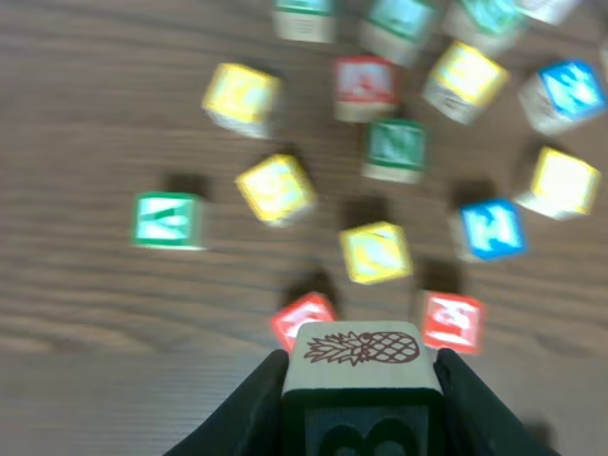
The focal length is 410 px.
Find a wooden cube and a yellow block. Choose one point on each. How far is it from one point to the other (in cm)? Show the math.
Wooden cube: pixel (468, 77), depth ≈ 24.8 cm
Yellow block: pixel (374, 246), depth ≈ 23.4 cm
Difference across the image ≈ 11.6 cm
Depth difference = 24.8 - 23.4 = 1.4 cm
Straight-line distance = sqrt(difference across the image^2 + depth difference^2) = sqrt(11.6^2 + 1.4^2) = 11.7 cm
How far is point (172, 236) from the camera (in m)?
0.23
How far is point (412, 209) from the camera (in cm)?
26.8
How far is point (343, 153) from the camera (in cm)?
27.0
